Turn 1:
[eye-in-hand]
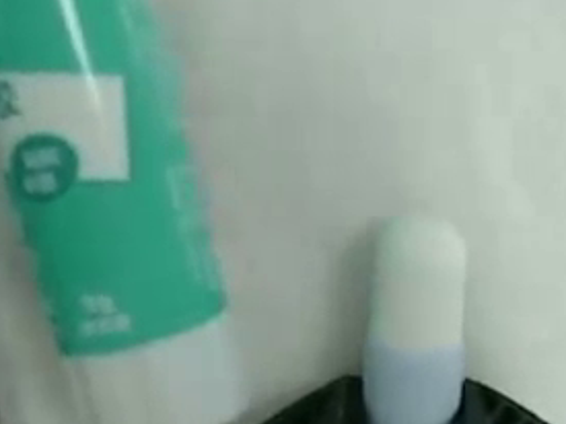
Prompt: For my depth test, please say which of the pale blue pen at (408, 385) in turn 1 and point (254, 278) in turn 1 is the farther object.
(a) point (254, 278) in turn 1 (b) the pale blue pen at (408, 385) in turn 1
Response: (a) point (254, 278) in turn 1

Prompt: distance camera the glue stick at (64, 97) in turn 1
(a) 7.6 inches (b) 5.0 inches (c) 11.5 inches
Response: (b) 5.0 inches

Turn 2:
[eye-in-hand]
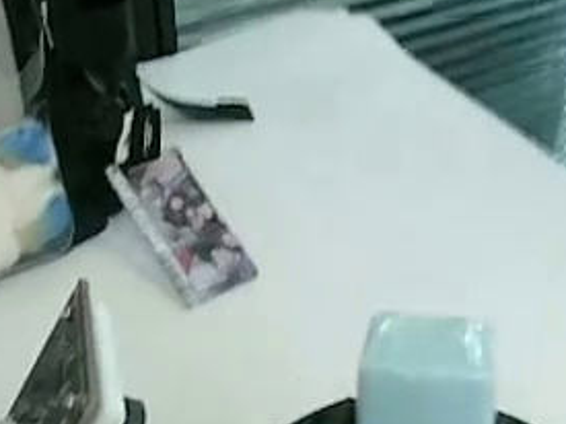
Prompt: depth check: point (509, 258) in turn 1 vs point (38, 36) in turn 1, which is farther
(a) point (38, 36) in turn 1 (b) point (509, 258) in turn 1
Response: (b) point (509, 258) in turn 1

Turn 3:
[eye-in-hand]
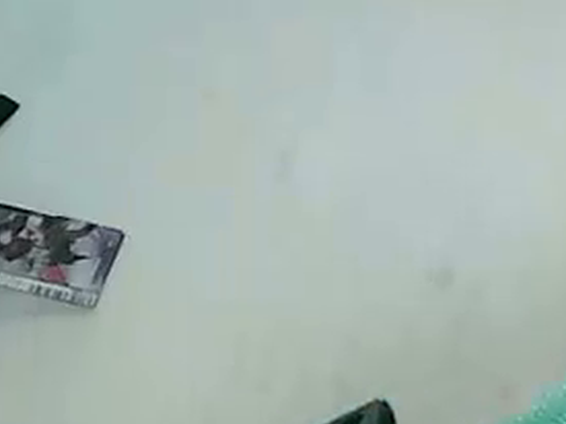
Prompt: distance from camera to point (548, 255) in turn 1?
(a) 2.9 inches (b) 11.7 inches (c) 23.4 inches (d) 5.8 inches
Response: (d) 5.8 inches

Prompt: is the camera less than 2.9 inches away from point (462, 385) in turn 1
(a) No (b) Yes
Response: (a) No

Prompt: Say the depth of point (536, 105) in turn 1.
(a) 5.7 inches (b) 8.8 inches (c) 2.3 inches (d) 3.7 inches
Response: (a) 5.7 inches

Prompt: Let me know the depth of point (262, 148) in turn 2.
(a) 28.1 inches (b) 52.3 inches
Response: (a) 28.1 inches

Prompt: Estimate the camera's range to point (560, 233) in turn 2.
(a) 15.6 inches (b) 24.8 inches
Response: (b) 24.8 inches

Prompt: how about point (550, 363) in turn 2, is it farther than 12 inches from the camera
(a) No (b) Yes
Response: (b) Yes

